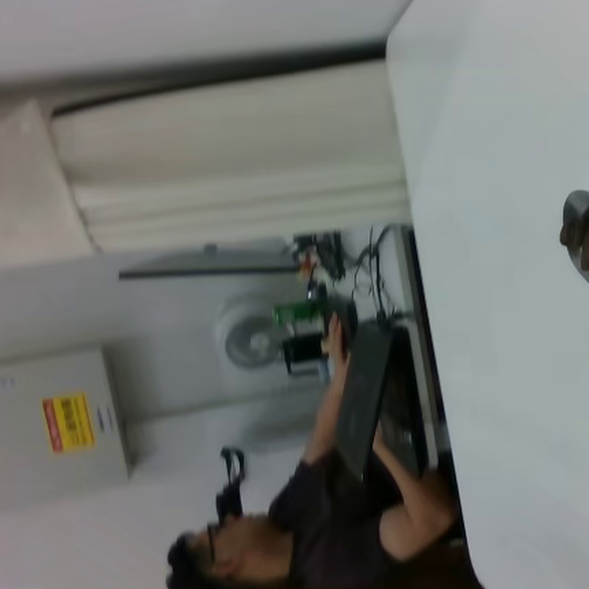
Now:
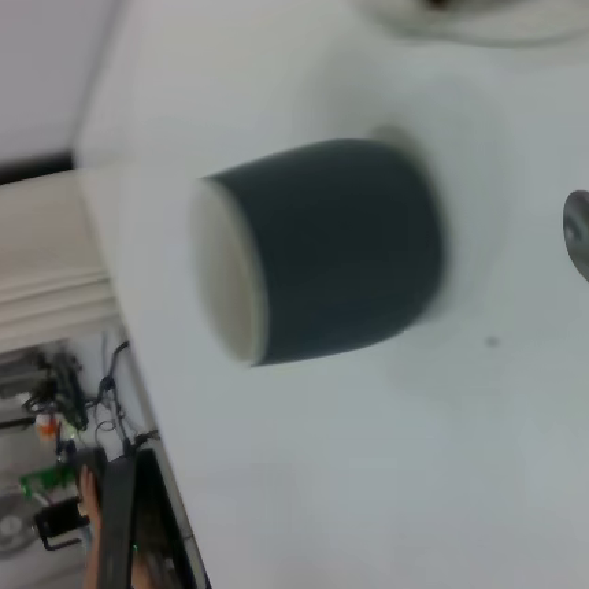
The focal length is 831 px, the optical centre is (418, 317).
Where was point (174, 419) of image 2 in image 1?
[452, 342]
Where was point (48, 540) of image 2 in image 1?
[291, 365]
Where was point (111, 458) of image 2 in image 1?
[362, 317]
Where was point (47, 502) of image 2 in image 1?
[293, 330]
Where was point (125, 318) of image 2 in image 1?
[413, 220]
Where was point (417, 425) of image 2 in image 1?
out of view
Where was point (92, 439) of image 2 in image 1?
[348, 295]
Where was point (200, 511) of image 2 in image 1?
[463, 435]
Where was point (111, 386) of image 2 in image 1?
[375, 257]
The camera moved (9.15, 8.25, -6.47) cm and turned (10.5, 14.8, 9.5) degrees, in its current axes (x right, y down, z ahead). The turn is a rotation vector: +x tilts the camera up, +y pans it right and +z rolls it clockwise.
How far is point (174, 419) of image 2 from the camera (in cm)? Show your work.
Match in image 1: (452, 342)
Lens distortion: small
With the camera's turn undone = (452, 342) rotated by (-10.5, -14.8, -9.5) degrees = (250, 512)
Disparity in y = 512 - 419 = 93 px
Pixels from centre = 512 - 317 = 195 px
Depth = (focal length × move down - pixels from centre × move ahead) / disparity = (831 × 8.25 - 195 × (-6.47)) / 93 = (6855.75 - (-1261.65)) / 93 = 8117.4 / 93 = 87.3 cm
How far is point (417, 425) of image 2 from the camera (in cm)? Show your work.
Match in image 1: out of view, so can't triangulate
Depth ≈ 42.8 cm
